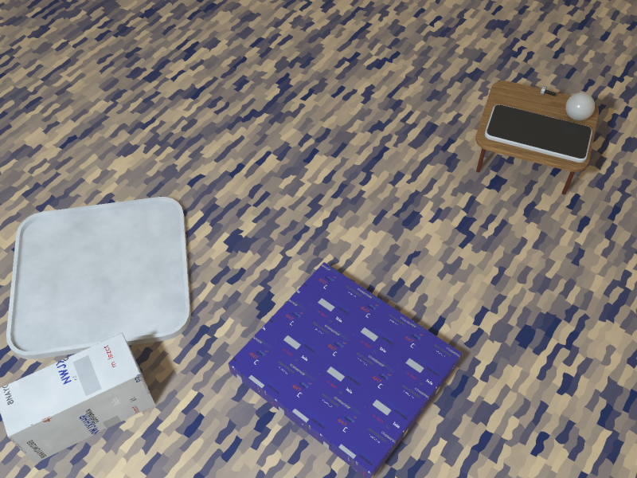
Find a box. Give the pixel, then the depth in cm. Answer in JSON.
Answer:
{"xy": [345, 368], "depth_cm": 95.3}

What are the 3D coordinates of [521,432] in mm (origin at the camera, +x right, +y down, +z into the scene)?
(259, 247, 934)

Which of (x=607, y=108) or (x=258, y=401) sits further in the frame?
(x=607, y=108)

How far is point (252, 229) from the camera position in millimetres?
1123

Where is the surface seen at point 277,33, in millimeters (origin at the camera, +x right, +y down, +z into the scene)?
(-78, -390, 1388)

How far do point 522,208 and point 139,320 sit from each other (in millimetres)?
603

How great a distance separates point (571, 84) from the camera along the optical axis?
4.269 feet

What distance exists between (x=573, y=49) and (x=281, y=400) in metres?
0.870

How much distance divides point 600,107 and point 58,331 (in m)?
0.954

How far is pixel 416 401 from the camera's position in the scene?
0.926 metres

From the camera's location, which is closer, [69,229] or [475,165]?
[69,229]

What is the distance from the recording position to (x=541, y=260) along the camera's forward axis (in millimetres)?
1086

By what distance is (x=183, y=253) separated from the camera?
3.550 feet

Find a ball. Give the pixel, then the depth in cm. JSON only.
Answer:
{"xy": [580, 106], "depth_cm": 111.4}

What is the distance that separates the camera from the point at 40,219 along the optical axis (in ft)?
3.719

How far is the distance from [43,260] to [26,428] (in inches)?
12.41

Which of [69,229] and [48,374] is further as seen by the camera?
[69,229]

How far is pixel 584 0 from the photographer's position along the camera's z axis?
143.6 centimetres

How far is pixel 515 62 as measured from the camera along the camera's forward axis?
1.335m
